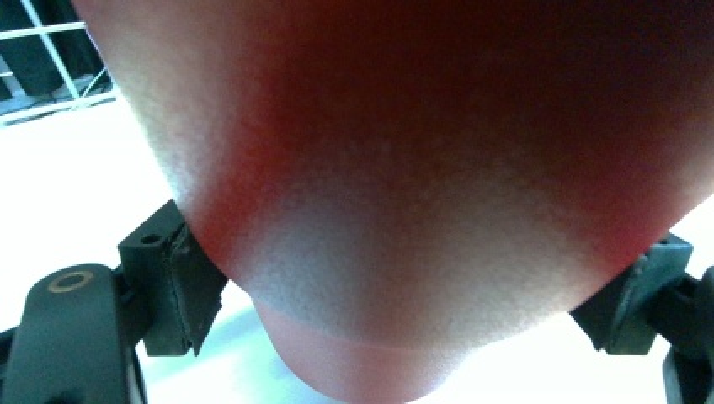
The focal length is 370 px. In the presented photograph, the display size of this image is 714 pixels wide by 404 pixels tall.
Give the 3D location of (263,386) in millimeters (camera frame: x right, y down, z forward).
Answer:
(-35, 69, 136)

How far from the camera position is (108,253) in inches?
8.20

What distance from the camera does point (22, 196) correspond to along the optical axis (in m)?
0.242

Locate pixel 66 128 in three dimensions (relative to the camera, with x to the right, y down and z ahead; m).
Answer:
(-0.247, -0.063, 0.307)

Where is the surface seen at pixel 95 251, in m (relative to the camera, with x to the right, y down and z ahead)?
(-0.152, 0.029, 0.210)

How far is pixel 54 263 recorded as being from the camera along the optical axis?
203 mm

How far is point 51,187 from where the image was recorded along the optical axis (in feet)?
0.818

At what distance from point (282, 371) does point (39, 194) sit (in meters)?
0.224

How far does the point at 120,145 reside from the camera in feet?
0.947

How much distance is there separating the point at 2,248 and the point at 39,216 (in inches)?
1.06

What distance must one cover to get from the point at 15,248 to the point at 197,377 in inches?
6.32

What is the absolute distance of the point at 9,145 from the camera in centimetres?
28.5

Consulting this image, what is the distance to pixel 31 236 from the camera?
217 millimetres

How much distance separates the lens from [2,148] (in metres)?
0.281

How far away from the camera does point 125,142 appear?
0.960 feet
